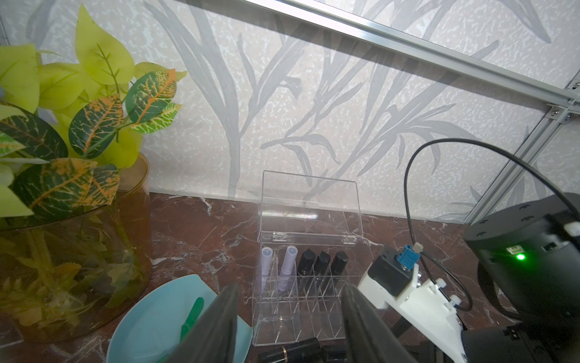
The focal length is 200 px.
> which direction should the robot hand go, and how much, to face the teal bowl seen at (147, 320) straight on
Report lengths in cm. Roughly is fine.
left by 18 centimetres, then down by 18 centimetres
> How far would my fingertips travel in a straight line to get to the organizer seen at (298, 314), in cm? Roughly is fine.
26 centimetres
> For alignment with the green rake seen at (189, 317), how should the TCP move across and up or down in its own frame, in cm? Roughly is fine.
left by 13 centimetres, then down by 18 centimetres
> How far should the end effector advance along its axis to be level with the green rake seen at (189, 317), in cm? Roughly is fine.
10 centimetres
